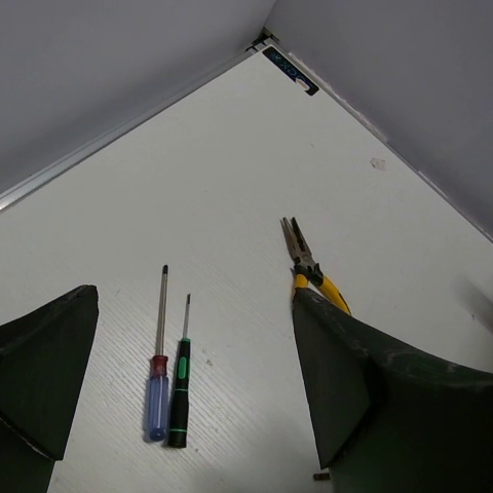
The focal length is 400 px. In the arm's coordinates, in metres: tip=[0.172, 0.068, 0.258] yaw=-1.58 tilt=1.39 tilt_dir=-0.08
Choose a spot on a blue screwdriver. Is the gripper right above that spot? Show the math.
Blue screwdriver: pixel (157, 411)
Spot straight below the gripper: (95, 394)
Error right in the image ≈ 0.054 m
Error up in the image ≈ -0.013 m
Image right, in the arm's axes = (cos(yaw), sin(yaw)) = (cos(-1.58), sin(-1.58)) = (-0.009, -1.000)
Image up, in the arm's axes = (-sin(yaw), cos(yaw)) = (1.000, -0.009)
Move = error right × image right + error up × image up = 0.054 × (-0.009, -1.000) + (-0.013) × (1.000, -0.009) = (-0.013, -0.054) m
New position = tip + move = (0.172, 0.068) + (-0.013, -0.054) = (0.159, 0.014) m
Length of the move = √((-0.013)² + (-0.054)²) = 0.056 m
Lined up (within 0.02 m)? 0.056 ≥ 0.02, so no
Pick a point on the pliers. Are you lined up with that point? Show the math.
Pliers: pixel (308, 271)
Spot straight below the gripper: (95, 394)
Error right in the image ≈ 0.227 m
Error up in the image ≈ 0.152 m
Image right, in the arm's axes = (cos(yaw), sin(yaw)) = (cos(-1.58), sin(-1.58)) = (-0.009, -1.000)
Image up, in the arm's axes = (-sin(yaw), cos(yaw)) = (1.000, -0.009)
Move = error right × image right + error up × image up = 0.227 × (-0.009, -1.000) + 0.152 × (1.000, -0.009) = (0.150, -0.228) m
New position = tip + move = (0.172, 0.068) + (0.150, -0.228) = (0.322, -0.160) m
Length of the move = √(0.150² + (-0.228)²) = 0.273 m
Lined up (within 0.02 m)? 0.273 ≥ 0.02, so no
